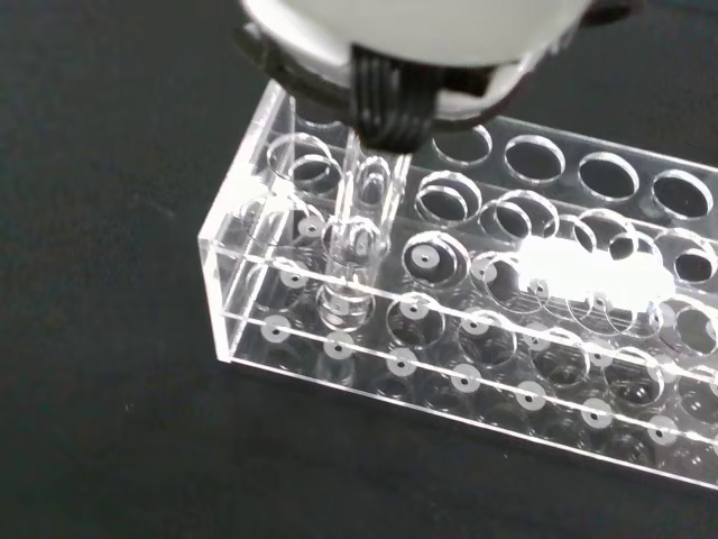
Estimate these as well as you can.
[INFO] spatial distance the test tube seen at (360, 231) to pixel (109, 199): 13.6 cm
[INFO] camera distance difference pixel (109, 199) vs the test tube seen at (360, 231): 8.6 cm
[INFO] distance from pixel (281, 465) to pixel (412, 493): 4.5 cm
